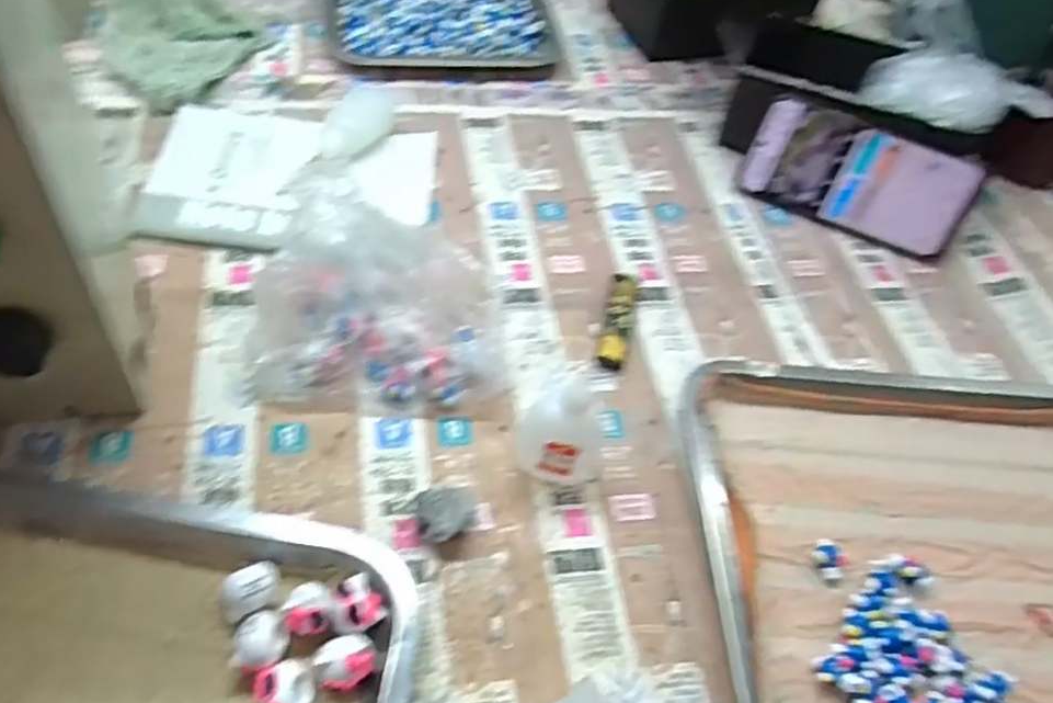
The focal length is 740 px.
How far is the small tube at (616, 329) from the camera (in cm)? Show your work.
Opposite edges: (627, 274), (607, 371)
Actual span ≈ 6.7 cm
Span in the image = √((627 - 607)² + (371 - 274)²) = 99 px
Distance from the camera = focal length · actual span / span in the image = 740 · 6.7 / 99 = 50.1 cm
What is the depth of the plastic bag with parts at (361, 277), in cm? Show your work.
Opposite edges: (246, 347), (504, 346)
Actual span ≈ 15.2 cm
Span in the image = √((504 - 246)² + (347 - 346)²) = 258 px
Distance from the camera = focal length · actual span / span in the image = 740 · 15.2 / 258 = 43.6 cm
